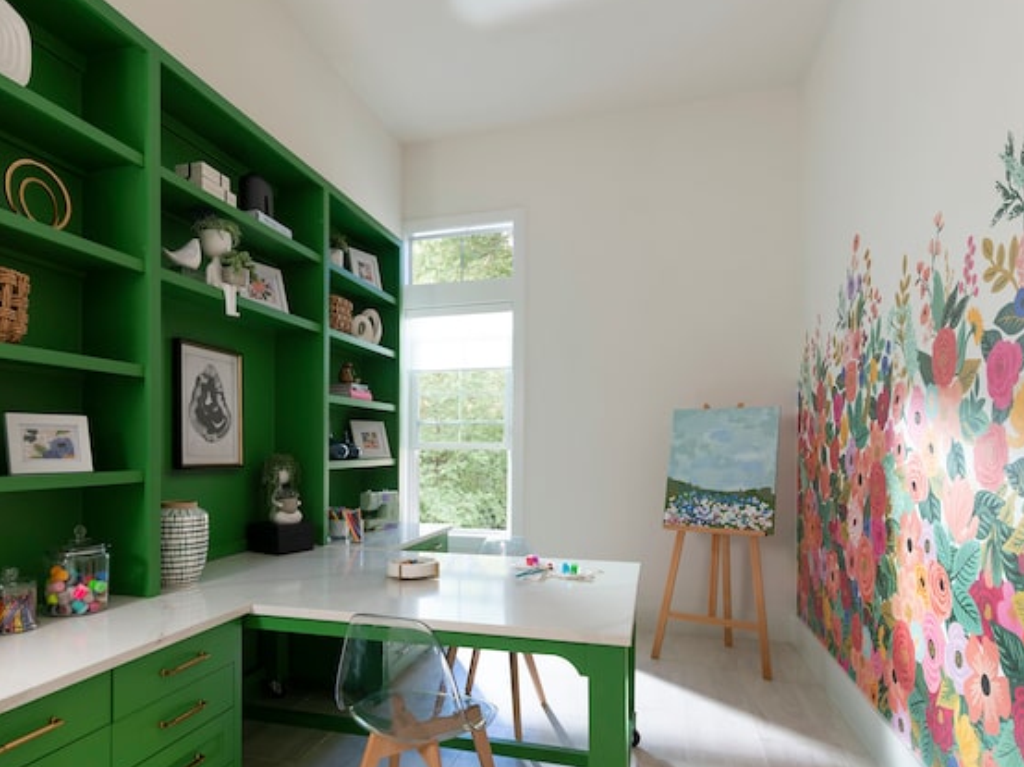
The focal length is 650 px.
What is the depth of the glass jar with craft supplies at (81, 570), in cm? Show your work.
Edge pixels: (76, 525), (76, 615)
True size ≈ 26.1 cm
Size in pixels = 615 - 525 = 90 px
Depth = focal length · true size / size in pixels = 650 · 26.1 / 90 = 188.5 cm
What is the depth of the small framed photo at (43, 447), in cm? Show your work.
Edge pixels: (5, 444), (91, 444)
True size ≈ 24.3 cm
Size in pixels = 91 - 5 = 86 px
Depth = focal length · true size / size in pixels = 650 · 24.3 / 86 = 183.7 cm
